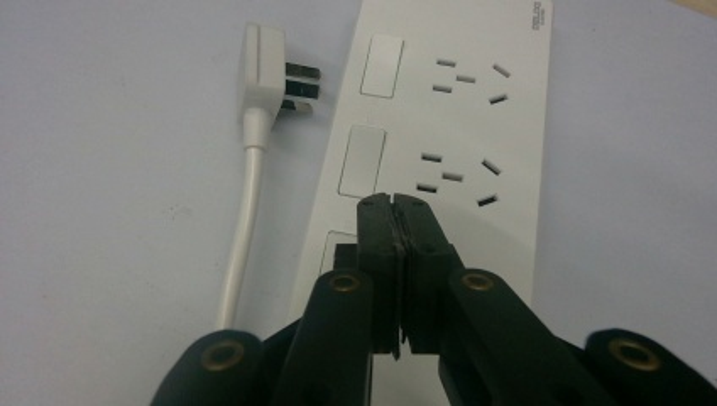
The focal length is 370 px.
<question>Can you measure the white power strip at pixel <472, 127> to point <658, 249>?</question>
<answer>0.10 meters</answer>
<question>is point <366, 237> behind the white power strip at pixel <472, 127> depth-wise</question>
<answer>no</answer>
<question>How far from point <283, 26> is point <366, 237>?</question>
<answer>0.16 meters</answer>
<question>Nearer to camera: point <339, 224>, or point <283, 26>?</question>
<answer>point <339, 224></answer>
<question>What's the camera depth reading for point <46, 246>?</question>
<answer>0.16 meters</answer>
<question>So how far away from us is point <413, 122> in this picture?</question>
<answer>0.15 meters</answer>
